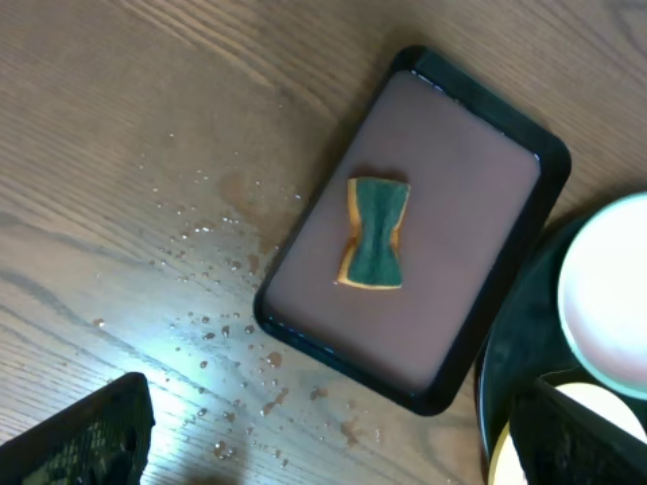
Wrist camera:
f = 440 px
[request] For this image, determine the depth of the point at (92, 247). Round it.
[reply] 36 centimeters, roughly.
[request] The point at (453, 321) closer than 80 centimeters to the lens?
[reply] yep
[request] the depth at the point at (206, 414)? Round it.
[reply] Maybe 37 centimeters.
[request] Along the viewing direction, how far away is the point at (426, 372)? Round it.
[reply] Depth: 40 centimeters.
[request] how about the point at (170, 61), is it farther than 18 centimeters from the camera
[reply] yep
